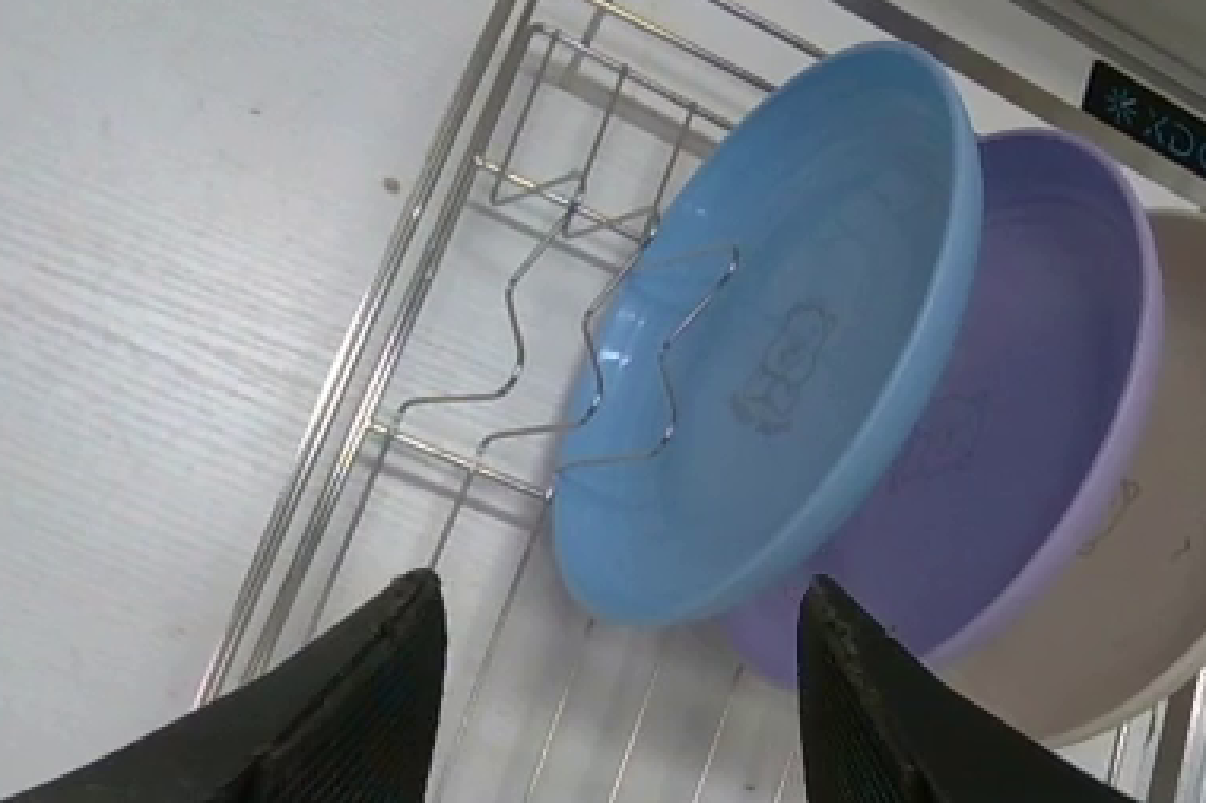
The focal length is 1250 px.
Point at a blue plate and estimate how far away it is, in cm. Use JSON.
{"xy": [772, 350], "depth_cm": 40.2}
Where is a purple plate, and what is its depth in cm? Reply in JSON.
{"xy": [1004, 477], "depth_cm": 36.6}
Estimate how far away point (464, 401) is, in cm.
46.6
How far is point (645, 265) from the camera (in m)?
0.46
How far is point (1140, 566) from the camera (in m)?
0.39
